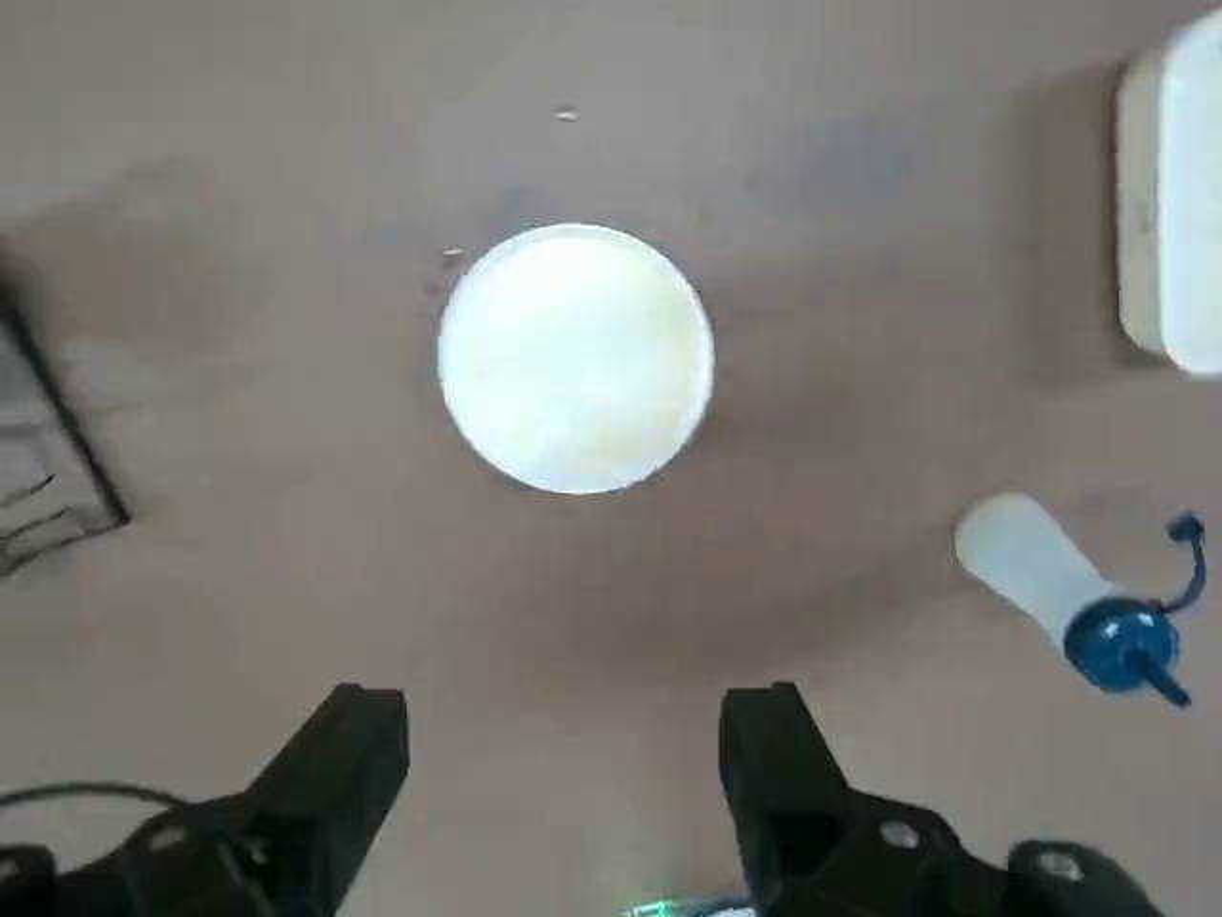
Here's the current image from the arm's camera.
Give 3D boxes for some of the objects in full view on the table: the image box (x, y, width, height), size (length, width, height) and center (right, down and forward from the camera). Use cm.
clear bottle with blue cap: [957, 493, 250, 214], [10.0, 6.1, 16.6], [29.1, 5.8, 46.1] cm
white plastic container: [437, 224, 277, 271], [18.1, 17.8, 1.9], [-2.4, -6.6, 51.0] cm

